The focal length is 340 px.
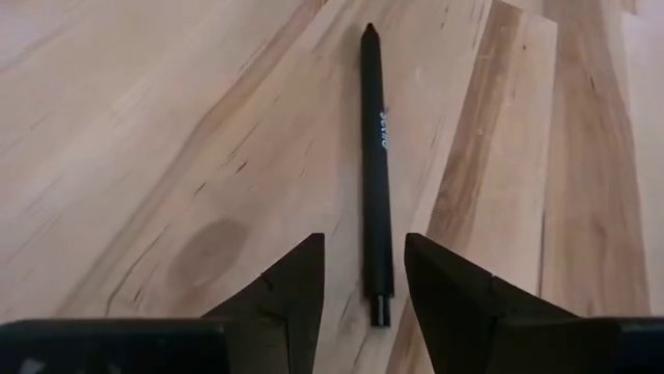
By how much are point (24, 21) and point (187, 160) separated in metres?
0.104

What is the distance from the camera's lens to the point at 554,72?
193 millimetres

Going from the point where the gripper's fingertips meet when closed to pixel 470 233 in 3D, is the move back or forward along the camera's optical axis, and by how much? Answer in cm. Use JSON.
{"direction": "forward", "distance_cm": 2.0}

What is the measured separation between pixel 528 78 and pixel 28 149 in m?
0.230

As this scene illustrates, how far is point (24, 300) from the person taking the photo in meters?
0.095

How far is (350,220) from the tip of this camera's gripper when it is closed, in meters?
0.017

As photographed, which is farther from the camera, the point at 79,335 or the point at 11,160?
the point at 11,160

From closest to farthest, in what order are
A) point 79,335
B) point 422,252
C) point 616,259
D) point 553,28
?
point 79,335, point 422,252, point 616,259, point 553,28

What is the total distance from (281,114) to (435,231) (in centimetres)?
7.9

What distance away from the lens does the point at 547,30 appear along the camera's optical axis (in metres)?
0.215

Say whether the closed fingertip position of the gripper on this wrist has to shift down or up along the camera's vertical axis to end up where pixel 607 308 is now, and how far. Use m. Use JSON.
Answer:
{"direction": "down", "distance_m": 0.026}

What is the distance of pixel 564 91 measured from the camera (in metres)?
0.185

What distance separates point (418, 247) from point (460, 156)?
0.232ft

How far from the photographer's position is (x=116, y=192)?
115 mm

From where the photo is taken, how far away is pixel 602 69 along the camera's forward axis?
0.203 meters

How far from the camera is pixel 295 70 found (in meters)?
0.159

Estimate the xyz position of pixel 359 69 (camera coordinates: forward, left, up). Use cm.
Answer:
(16.6, -1.1, 5.9)

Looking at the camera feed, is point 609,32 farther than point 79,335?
Yes

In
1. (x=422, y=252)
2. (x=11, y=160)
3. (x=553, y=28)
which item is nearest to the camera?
(x=422, y=252)

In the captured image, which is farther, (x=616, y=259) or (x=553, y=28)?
(x=553, y=28)

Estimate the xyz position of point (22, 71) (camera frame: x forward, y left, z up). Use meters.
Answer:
(0.133, 0.126, 0.047)

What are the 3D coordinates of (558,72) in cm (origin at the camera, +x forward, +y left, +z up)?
(19.4, -12.8, 6.7)

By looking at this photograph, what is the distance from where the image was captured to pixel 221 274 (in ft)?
0.351

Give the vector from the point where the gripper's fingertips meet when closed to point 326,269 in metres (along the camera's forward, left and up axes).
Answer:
(0.004, 0.014, -0.009)

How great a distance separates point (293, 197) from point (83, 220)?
0.068m

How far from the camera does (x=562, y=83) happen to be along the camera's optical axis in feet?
0.618

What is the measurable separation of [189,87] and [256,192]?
59mm
